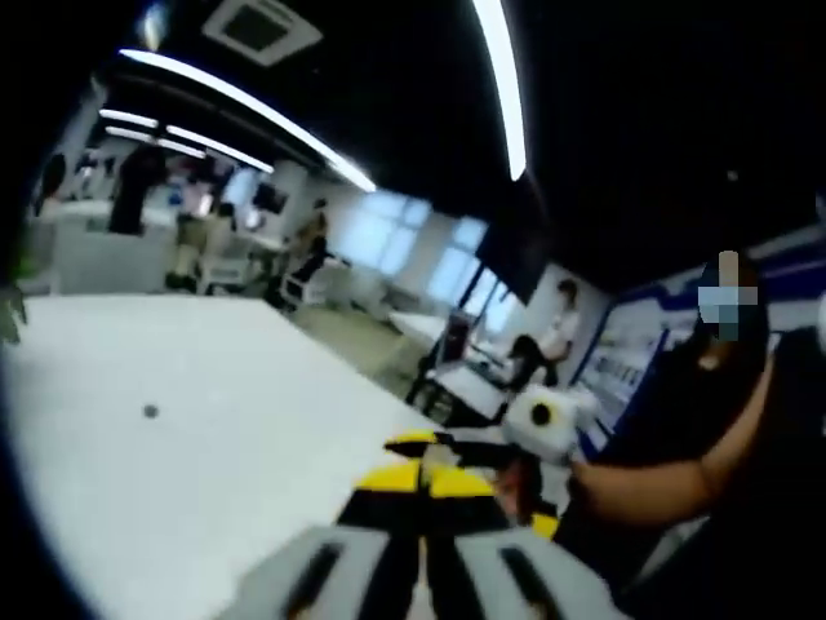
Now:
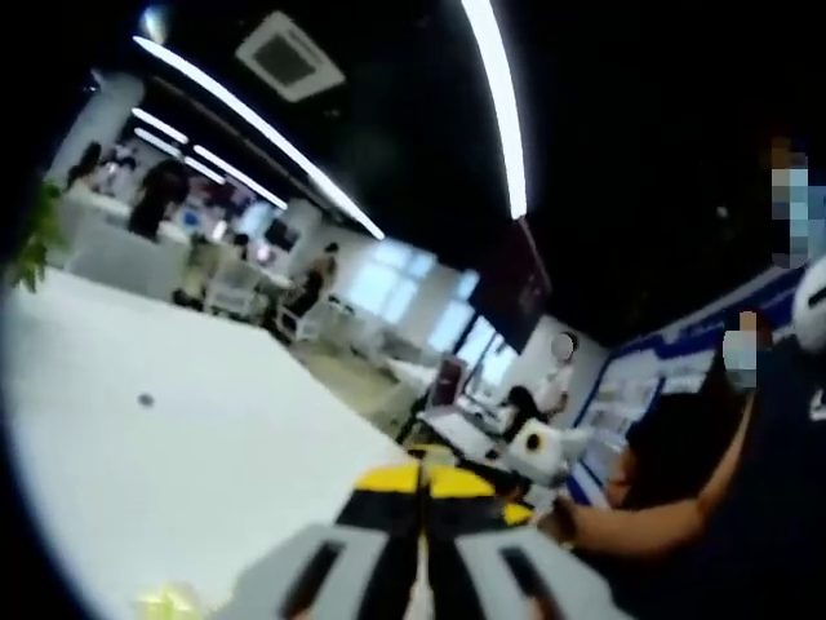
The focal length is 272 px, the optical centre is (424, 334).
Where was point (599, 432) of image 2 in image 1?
[603, 378]
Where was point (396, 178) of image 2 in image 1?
[385, 129]
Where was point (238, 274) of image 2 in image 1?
[229, 245]
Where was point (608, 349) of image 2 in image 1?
[610, 295]
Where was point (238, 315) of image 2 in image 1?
[234, 287]
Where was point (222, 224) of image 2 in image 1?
[207, 197]
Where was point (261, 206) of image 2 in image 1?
[245, 172]
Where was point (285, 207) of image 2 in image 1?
[271, 170]
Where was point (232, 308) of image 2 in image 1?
[227, 280]
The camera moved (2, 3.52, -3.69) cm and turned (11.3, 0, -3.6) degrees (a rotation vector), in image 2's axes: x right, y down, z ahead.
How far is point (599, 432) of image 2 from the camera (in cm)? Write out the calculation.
In image 1: (603, 378)
Lens distortion: too large to triangulate
Estimated depth ≈ 239.7 cm
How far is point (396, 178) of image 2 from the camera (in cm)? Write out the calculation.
In image 1: (385, 129)
Lens distortion: too large to triangulate
Estimated depth ≈ 333.0 cm
